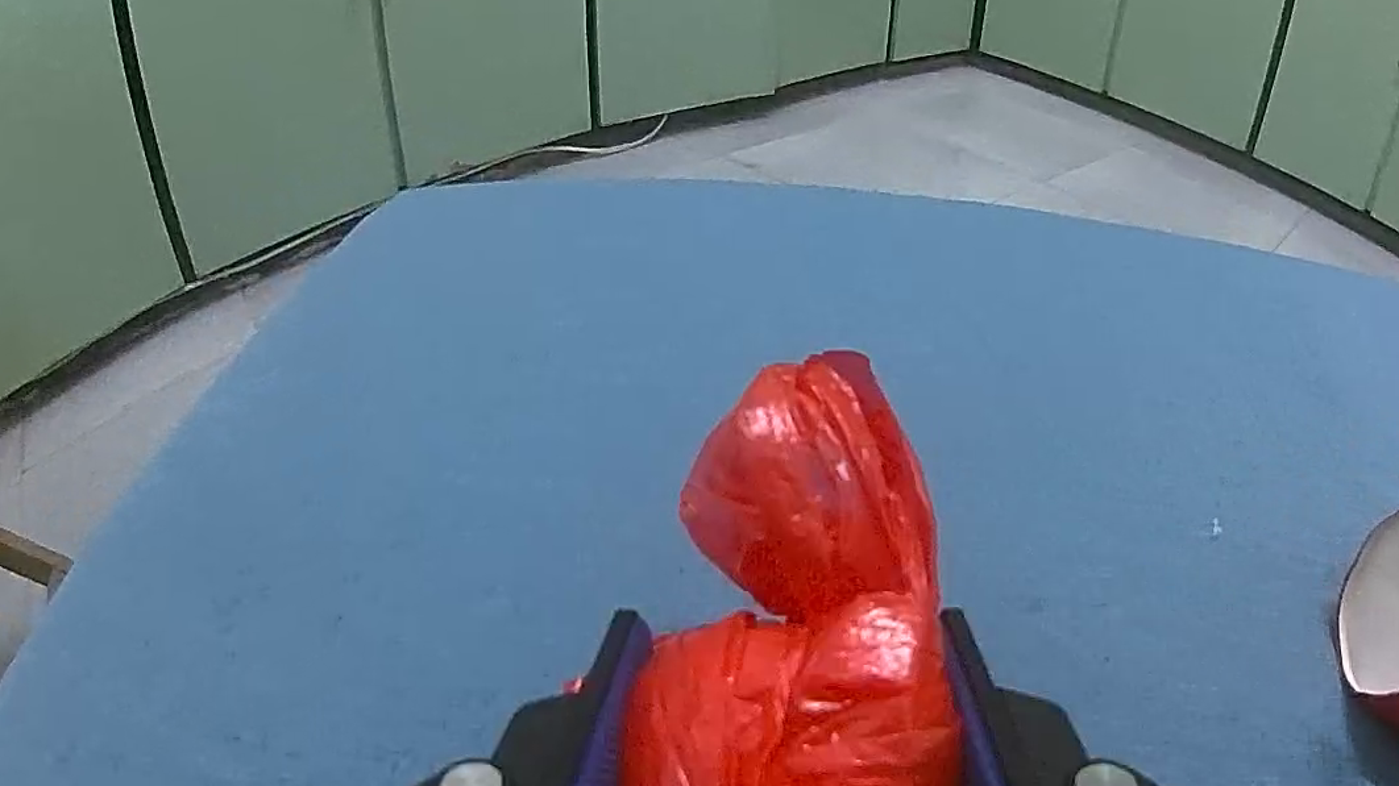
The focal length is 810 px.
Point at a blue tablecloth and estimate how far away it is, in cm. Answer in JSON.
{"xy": [469, 418], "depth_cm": 22.4}
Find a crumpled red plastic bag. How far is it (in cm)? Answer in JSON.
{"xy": [791, 735], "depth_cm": 9.4}
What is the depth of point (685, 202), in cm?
33.1
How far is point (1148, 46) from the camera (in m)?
1.916
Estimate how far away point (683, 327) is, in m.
0.262
